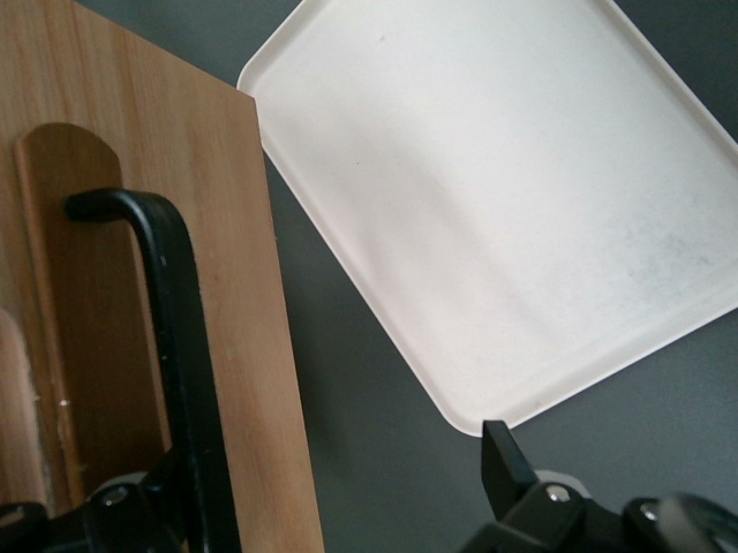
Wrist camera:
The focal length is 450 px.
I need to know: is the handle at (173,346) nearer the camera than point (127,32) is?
Yes.
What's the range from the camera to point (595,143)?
Approx. 31.1 centimeters.
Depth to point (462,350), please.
Approx. 35.9 centimeters.
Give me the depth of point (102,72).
Approx. 15.5 centimeters.
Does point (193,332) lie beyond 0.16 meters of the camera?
No.
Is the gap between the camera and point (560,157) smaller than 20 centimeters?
No.
